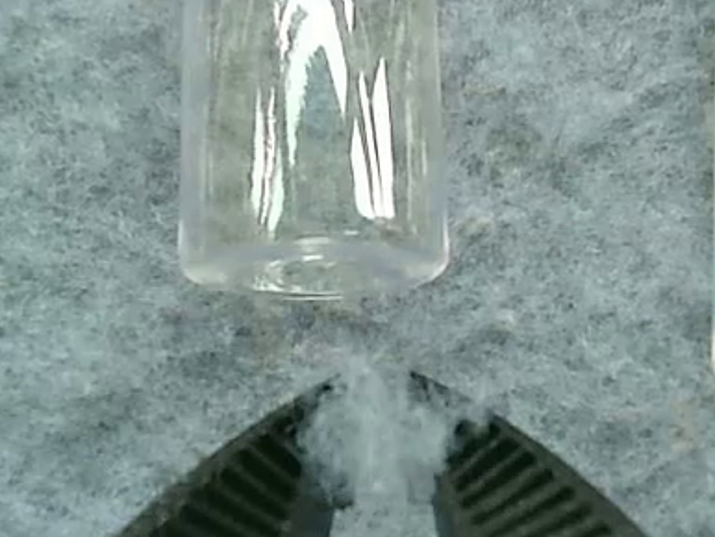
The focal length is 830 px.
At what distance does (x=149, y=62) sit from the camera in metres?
0.160

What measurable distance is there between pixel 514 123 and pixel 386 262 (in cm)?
4.3

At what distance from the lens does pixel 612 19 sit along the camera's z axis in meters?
0.164

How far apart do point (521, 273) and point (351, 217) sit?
0.136 ft

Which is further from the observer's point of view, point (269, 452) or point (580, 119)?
point (580, 119)

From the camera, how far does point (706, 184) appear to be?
6.20 inches

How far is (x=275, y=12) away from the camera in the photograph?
134mm

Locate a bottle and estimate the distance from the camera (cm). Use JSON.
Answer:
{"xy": [312, 52], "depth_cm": 13.2}

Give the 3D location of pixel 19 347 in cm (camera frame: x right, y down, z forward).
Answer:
(-5.8, 1.4, 14.7)

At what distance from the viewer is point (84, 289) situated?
150mm

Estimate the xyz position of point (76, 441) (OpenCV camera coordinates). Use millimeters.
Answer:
(-47, 29, 144)

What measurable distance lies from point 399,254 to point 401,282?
1.8 centimetres

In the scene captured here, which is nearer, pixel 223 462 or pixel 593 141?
pixel 223 462

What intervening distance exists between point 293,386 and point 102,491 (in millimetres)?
36

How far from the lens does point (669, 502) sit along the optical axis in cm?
14.4

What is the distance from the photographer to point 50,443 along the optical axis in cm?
14.4

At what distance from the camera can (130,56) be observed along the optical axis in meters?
0.160
